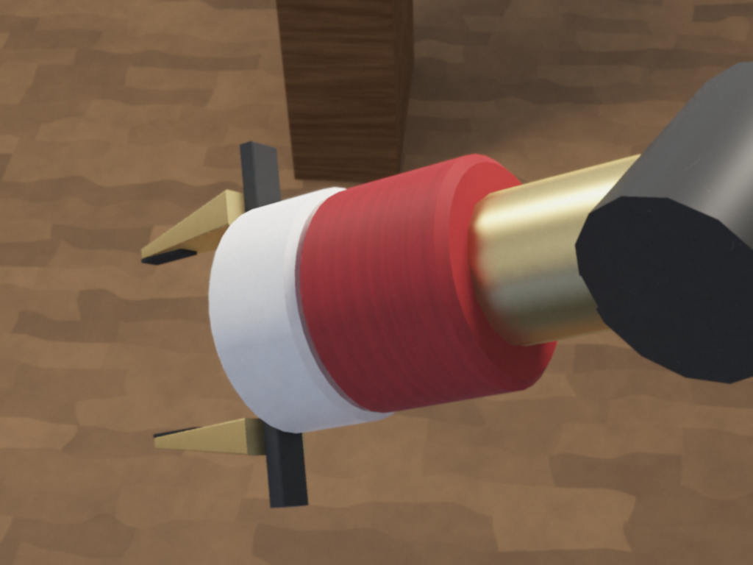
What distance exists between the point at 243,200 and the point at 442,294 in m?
0.107

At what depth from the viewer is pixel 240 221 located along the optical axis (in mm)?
439

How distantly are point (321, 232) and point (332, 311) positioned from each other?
0.083 feet

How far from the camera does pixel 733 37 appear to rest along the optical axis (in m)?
2.391

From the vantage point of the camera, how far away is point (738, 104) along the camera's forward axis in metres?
0.360

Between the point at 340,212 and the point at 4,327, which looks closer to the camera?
the point at 340,212

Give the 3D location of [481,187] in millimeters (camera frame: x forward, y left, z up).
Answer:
(406, -31, 28)

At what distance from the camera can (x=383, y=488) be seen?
176.2cm

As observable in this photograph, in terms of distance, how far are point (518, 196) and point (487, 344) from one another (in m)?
0.043

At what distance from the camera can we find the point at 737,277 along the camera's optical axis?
1.107 feet

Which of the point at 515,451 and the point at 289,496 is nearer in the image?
the point at 289,496

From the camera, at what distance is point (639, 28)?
2.418 metres

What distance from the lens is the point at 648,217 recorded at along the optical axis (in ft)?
1.126

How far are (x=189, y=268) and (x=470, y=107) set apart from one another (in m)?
0.560

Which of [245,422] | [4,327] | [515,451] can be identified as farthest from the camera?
[4,327]

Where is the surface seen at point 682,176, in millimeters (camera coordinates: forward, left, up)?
(341, -75, 26)

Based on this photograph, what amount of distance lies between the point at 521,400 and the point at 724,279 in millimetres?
1524

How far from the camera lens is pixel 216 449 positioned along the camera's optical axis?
45.2 cm

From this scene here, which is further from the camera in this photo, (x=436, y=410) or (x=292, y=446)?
(x=436, y=410)

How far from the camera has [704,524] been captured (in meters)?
1.708

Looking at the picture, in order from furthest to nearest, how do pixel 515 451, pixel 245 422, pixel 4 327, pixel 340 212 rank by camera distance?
pixel 4 327, pixel 515 451, pixel 245 422, pixel 340 212

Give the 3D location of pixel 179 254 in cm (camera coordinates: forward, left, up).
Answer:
(48.2, 6.9, 1.0)
